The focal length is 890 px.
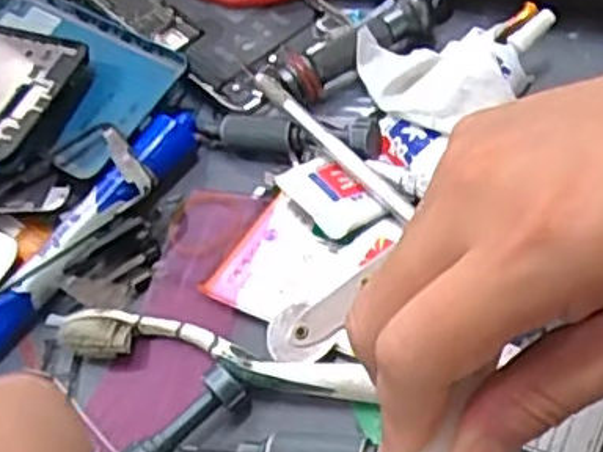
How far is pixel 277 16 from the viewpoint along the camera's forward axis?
0.459 meters

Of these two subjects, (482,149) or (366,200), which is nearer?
(482,149)

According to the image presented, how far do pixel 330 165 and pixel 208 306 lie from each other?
7.7cm

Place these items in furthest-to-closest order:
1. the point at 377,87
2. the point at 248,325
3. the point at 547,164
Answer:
the point at 377,87
the point at 248,325
the point at 547,164

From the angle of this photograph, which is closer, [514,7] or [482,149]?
[482,149]

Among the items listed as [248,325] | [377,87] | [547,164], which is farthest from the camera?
[377,87]

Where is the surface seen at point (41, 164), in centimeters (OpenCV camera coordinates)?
(-11.6, -2.9, 43.0)

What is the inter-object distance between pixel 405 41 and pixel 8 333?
0.220m

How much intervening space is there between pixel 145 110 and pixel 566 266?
0.266m

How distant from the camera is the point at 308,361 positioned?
1.079ft

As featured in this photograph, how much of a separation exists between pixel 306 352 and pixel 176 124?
0.133 metres

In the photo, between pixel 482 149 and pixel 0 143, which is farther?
pixel 0 143

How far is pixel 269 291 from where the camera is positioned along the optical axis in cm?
35.9

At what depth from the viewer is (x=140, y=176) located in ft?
1.286

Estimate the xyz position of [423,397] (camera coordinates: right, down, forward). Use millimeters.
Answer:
(32, 45, 230)

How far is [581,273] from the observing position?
21.0 centimetres

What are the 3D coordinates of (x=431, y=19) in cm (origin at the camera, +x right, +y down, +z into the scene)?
(6.2, -9.9, 42.0)

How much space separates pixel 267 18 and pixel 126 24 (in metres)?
0.075

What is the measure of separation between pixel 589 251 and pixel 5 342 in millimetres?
257

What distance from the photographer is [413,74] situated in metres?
0.392

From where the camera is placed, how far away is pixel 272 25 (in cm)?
45.7

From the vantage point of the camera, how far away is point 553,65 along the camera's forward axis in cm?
39.4

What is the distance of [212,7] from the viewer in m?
0.472
